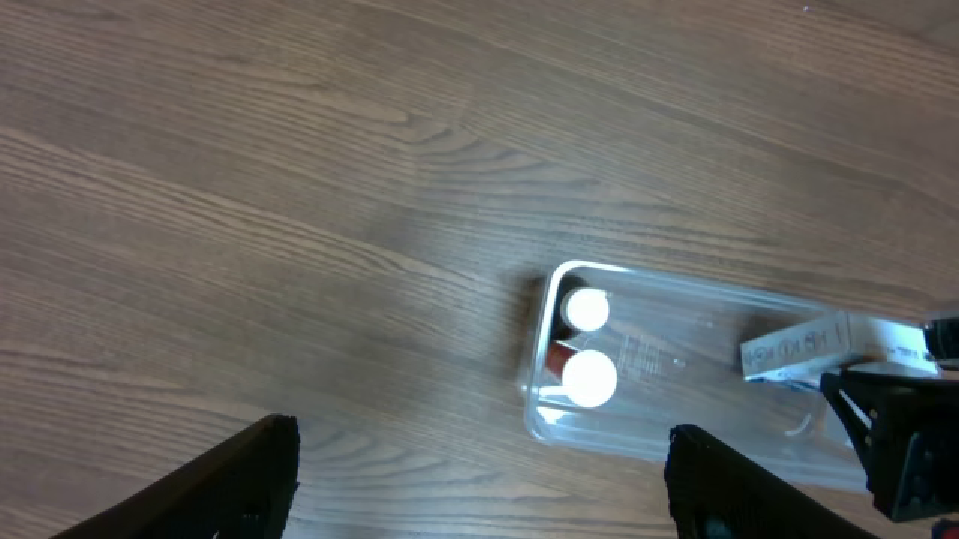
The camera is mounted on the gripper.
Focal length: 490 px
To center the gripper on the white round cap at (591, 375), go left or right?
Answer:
Right, as far as I can tell.
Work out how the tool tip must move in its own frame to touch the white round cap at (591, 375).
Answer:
The gripper should go 67 mm right, 117 mm down and 170 mm forward.
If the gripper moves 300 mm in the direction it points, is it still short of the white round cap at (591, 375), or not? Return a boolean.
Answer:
False
